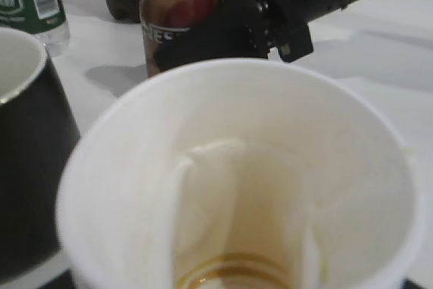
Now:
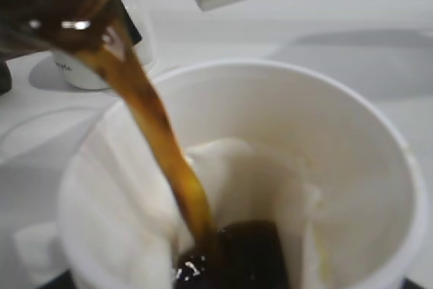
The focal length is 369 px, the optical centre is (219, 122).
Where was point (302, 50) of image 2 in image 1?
[410, 45]
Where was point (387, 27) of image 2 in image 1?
out of view
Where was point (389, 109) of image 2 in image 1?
out of view
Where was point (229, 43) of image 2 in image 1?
[343, 25]
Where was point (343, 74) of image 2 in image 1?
out of view
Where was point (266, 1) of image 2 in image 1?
[384, 1]
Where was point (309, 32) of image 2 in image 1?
[420, 33]
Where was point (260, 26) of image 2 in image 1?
[375, 19]
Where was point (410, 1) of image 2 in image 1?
out of view
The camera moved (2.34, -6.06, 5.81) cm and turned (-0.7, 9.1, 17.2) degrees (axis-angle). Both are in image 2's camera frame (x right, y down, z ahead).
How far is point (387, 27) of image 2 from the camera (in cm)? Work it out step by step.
In image 1: out of view, so can't triangulate
Depth: about 36.1 cm
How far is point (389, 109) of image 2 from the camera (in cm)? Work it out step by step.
In image 1: out of view, so can't triangulate
Depth: about 26.6 cm
